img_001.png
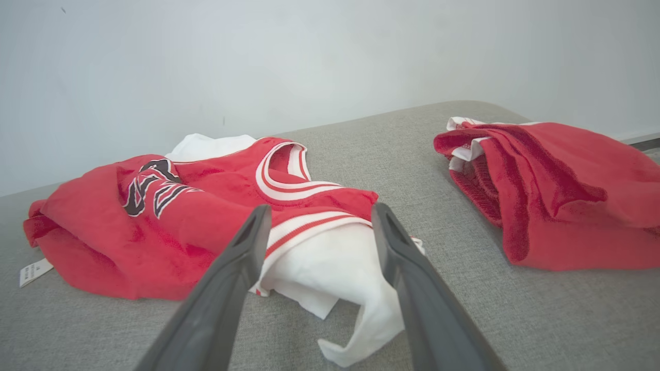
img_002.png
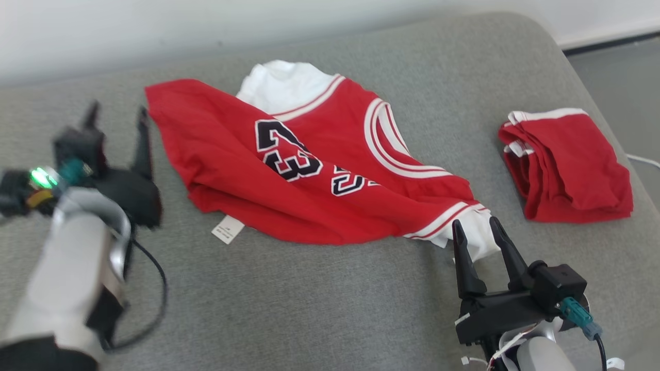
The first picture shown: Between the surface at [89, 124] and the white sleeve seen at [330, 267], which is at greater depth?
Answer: surface at [89, 124]
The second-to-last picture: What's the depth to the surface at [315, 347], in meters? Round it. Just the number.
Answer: 0.14
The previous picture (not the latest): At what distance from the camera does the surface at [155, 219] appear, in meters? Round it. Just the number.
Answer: 0.20
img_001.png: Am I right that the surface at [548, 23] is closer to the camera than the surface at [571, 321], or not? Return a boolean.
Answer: false
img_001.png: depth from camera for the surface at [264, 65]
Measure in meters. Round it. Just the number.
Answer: 0.48
